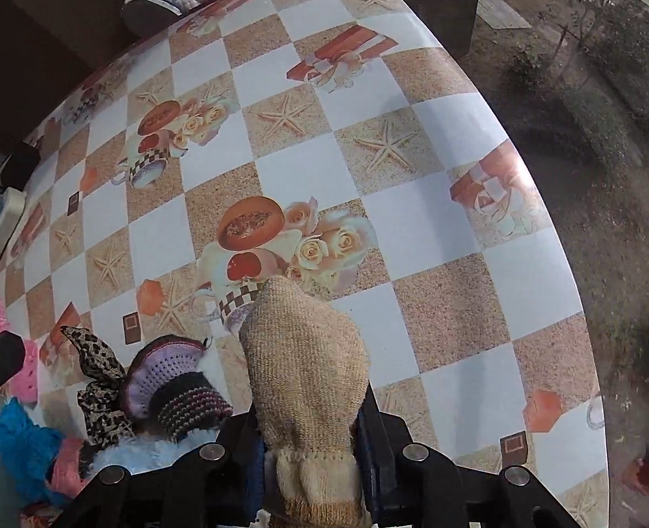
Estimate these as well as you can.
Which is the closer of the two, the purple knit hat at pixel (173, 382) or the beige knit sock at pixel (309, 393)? The beige knit sock.
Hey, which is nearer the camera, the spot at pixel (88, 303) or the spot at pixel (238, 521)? The spot at pixel (238, 521).
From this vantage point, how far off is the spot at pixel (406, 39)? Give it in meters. 0.258 m.
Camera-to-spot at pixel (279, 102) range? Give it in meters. 0.267 m.
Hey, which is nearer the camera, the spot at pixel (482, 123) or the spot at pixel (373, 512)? The spot at pixel (373, 512).
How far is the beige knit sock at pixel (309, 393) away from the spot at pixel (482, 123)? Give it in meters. 0.242 m.
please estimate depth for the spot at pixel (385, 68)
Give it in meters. 0.254 m.
